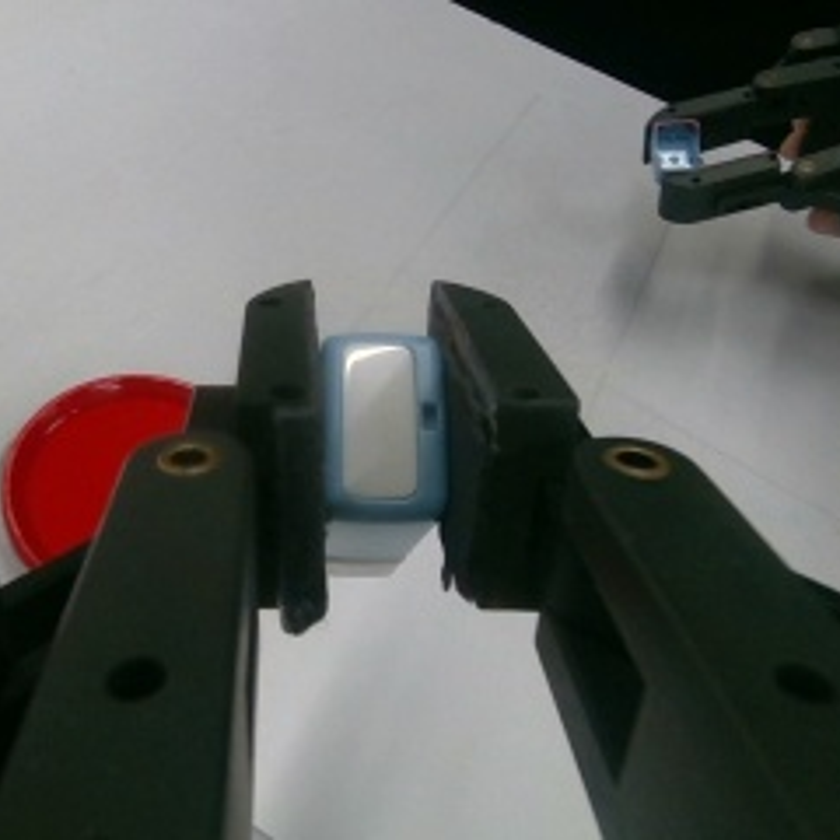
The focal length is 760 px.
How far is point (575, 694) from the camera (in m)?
0.079
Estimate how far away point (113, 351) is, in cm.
25.5
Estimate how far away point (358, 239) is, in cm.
31.5
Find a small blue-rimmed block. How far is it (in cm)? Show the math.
Pixel: (383, 369)
Edges: (382, 337), (387, 519)
Span in the image = sqrt((387 - 382)^2 + (519 - 337)^2) = 182 px
Physical span: about 2.5 cm
Distance = focal length * physical span / span in the image = 760 * 2.5 / 182 = 10.4 cm
